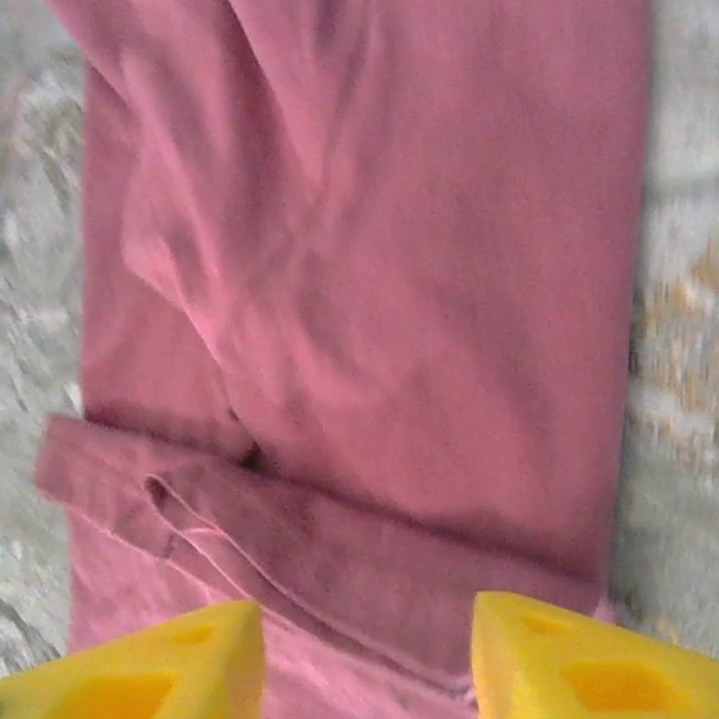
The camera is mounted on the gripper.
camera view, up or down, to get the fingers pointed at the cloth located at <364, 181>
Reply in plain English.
The gripper, to aim squarely at the cloth located at <364, 181>, must move in the image up.
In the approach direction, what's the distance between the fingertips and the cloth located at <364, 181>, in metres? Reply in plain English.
The approach depth from the fingertips to the cloth located at <364, 181> is about 0.131 m.
